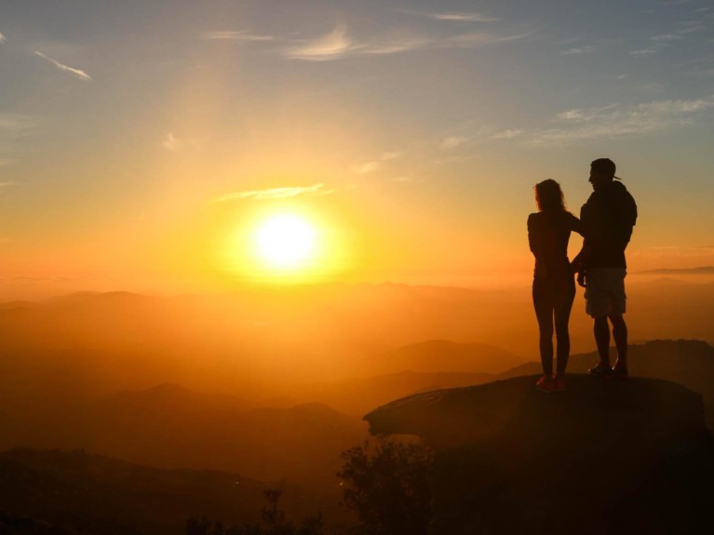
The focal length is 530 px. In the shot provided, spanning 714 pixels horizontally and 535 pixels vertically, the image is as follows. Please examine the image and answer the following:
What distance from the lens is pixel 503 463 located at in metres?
8.88

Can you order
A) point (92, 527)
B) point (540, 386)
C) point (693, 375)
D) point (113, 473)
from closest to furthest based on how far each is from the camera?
point (540, 386), point (92, 527), point (113, 473), point (693, 375)

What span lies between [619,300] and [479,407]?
336 centimetres

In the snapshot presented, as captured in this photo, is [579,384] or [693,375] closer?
[579,384]

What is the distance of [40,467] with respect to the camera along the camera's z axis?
32.3 meters

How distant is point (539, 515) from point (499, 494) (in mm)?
773

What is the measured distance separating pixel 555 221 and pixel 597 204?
766mm

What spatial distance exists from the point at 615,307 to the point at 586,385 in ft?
5.84

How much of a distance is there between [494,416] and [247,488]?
3321 centimetres

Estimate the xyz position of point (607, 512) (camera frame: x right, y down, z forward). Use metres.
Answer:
(3.49, 3.42, 7.46)

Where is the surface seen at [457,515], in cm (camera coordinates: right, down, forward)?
(159, 393, 840)

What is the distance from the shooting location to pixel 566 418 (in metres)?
9.04

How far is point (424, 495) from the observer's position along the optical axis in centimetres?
1619

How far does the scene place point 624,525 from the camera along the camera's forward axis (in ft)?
23.7

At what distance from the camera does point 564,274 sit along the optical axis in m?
9.16

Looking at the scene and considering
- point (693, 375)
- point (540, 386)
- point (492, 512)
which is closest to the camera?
point (492, 512)

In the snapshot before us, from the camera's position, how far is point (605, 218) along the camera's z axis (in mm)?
8993

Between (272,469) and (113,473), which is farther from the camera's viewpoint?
(272,469)

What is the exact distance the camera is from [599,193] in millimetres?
9102

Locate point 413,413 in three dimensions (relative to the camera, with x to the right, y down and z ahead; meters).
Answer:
(1.22, 3.16, 11.45)

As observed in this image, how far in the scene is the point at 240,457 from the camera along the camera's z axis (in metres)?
71.3

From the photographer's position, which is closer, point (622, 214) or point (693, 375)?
point (622, 214)

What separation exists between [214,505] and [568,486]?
31.0 metres
